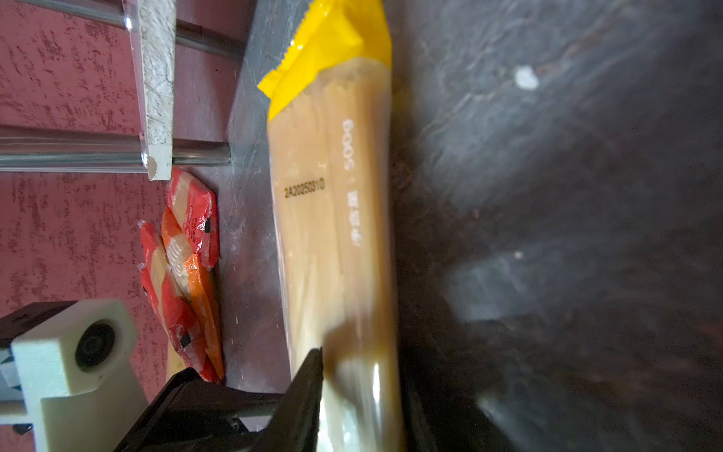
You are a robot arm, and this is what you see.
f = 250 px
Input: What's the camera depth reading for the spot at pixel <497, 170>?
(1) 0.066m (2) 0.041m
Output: (1)
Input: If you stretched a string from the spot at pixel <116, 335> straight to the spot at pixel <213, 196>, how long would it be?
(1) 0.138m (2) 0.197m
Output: (2)
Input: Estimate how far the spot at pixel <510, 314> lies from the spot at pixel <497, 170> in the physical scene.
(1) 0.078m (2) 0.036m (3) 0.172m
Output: (2)
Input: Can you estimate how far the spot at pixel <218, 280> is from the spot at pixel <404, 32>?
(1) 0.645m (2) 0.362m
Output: (2)
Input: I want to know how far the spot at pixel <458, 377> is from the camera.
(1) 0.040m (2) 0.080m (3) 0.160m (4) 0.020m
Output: (2)
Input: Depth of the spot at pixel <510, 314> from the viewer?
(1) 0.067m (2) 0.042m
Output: (1)
